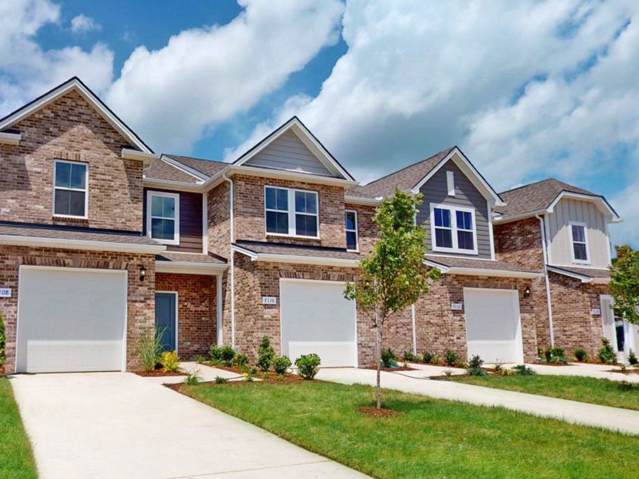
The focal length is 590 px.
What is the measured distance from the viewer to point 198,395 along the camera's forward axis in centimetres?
1221

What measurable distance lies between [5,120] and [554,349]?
2052cm

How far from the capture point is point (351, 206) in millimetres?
23225

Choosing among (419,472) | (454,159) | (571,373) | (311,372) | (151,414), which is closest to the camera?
(419,472)

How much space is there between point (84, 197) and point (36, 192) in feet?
4.38

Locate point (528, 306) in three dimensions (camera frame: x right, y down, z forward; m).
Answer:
(8.11, 2.61, 22.81)

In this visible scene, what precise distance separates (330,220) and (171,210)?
5.65 m

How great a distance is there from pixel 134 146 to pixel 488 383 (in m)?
12.6

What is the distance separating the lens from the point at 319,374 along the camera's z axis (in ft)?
55.6

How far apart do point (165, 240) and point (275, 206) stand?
4022 mm

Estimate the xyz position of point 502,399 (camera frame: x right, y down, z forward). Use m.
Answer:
(3.95, 3.45, 12.65)

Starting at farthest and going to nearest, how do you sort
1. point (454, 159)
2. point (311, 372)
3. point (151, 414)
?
point (454, 159) > point (311, 372) > point (151, 414)

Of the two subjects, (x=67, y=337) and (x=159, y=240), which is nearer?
(x=67, y=337)

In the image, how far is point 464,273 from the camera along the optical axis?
2165 centimetres

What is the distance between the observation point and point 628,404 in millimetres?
12517

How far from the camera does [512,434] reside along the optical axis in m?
8.84

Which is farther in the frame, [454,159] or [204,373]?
[454,159]

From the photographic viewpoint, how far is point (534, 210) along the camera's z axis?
25.6m

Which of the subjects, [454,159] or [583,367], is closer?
[583,367]

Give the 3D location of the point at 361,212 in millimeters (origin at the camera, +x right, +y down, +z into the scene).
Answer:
(1668, -1089, 23430)

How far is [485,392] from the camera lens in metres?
13.7

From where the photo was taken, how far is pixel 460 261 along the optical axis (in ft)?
75.7

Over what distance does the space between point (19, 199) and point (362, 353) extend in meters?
11.5
